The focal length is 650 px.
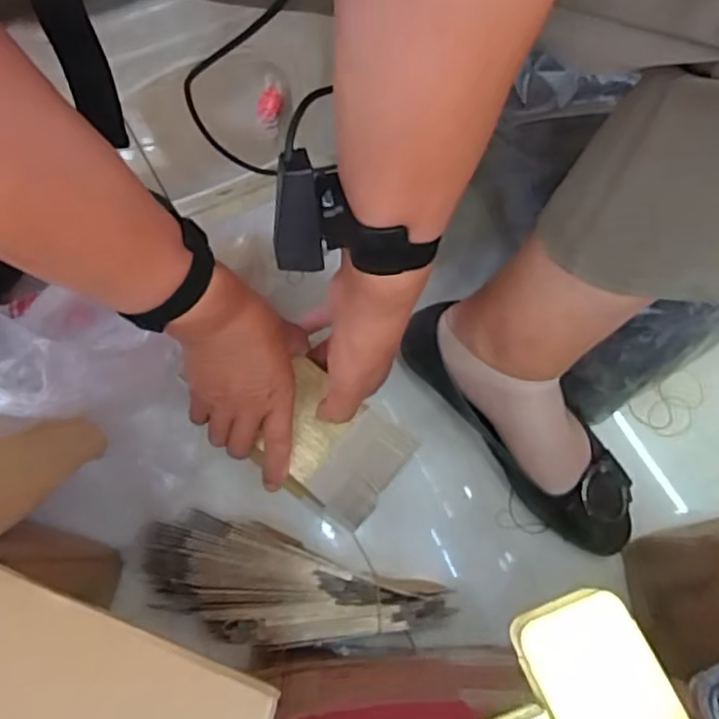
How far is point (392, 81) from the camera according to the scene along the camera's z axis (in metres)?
0.289

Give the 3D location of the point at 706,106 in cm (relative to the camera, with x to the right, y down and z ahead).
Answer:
(16.5, -12.2, 31.8)

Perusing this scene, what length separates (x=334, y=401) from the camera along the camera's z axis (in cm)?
47.1

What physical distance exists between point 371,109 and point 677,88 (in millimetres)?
151

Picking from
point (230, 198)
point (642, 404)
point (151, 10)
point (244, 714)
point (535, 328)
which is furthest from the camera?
point (642, 404)

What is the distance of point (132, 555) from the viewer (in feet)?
1.844

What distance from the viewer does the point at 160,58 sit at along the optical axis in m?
0.422

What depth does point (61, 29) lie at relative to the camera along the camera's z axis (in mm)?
291

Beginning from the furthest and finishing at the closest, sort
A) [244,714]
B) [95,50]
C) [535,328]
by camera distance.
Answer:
[535,328] → [95,50] → [244,714]

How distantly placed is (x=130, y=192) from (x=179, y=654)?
8.70 inches

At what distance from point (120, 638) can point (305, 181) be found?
9.76 inches

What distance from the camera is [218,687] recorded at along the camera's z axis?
0.266 m

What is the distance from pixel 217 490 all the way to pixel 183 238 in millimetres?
291

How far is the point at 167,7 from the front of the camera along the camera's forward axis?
40.6 cm

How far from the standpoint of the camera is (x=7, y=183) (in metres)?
0.257

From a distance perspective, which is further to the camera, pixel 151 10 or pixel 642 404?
pixel 642 404

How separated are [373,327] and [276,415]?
0.124 meters

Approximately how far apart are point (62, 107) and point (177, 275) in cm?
11.5

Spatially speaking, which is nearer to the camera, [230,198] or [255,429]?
[255,429]

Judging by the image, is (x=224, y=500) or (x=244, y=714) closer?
(x=244, y=714)

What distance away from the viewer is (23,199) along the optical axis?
266 mm

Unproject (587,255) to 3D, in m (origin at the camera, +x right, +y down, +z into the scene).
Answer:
(0.138, -0.064, 0.407)

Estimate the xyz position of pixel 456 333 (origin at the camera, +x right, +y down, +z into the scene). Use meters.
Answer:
(0.079, -0.022, 0.548)
